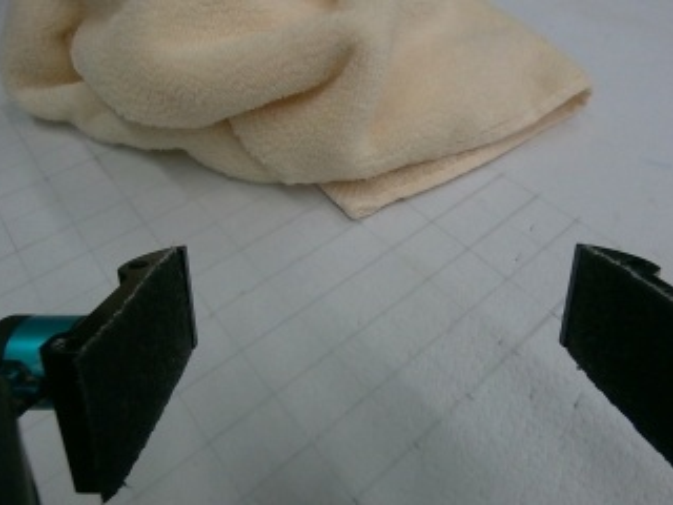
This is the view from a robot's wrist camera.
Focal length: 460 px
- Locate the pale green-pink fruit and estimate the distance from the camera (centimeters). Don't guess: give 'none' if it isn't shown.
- none
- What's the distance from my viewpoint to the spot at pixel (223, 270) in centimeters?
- Approximately 17.6 centimetres.
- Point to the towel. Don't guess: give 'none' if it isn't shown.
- (295, 85)
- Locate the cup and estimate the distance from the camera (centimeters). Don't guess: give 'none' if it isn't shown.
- none
